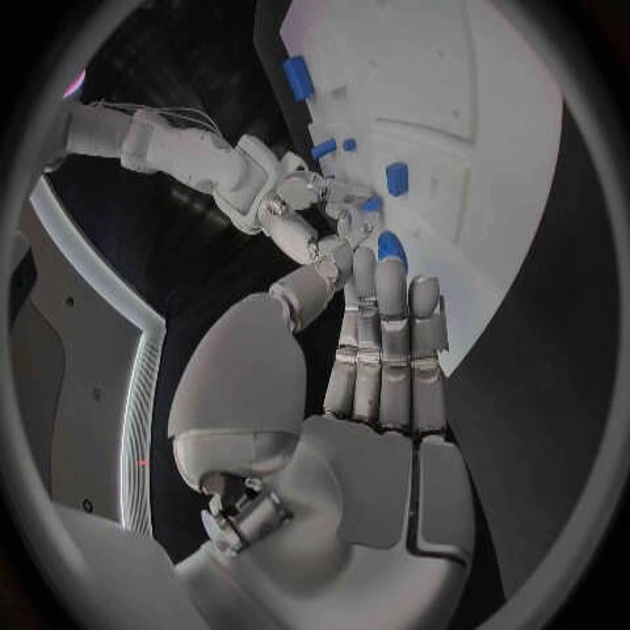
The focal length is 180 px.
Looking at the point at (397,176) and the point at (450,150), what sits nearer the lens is the point at (450,150).
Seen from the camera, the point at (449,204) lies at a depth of 10.1 centimetres.
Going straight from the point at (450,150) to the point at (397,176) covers 5.2 centimetres.
